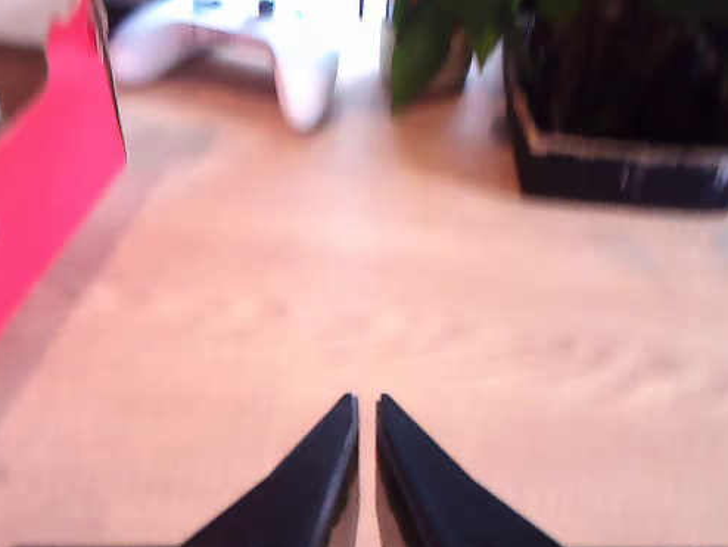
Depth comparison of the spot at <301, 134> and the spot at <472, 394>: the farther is the spot at <301, 134>.
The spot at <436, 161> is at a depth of 40.1 cm.
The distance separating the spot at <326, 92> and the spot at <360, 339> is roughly 18.6 cm.
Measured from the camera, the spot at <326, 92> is 41.4 cm away.
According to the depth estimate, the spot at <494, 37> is 33.7 cm from the camera.
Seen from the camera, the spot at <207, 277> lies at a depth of 32.1 cm.
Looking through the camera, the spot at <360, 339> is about 29.5 cm away.
